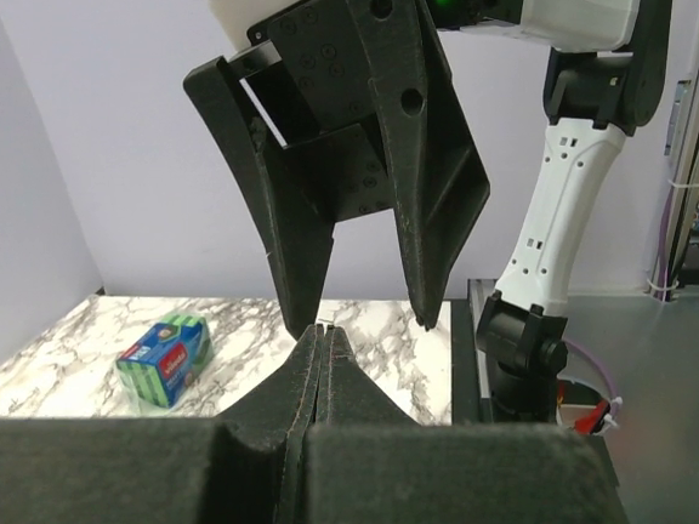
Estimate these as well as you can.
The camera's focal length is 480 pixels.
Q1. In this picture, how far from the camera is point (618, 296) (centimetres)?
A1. 76.7 centimetres

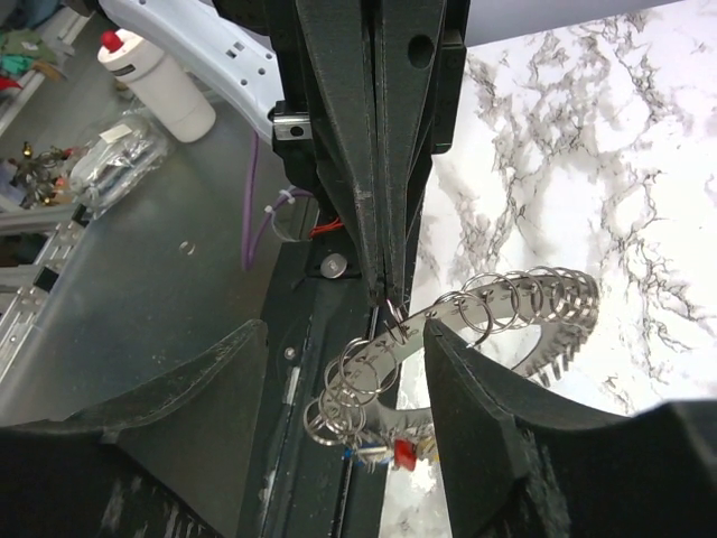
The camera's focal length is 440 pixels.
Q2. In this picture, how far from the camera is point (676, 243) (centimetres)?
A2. 36.0 centimetres

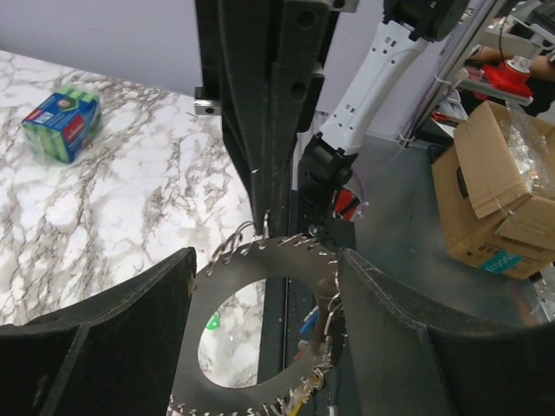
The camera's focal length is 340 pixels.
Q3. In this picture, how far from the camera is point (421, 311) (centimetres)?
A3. 7.8 centimetres

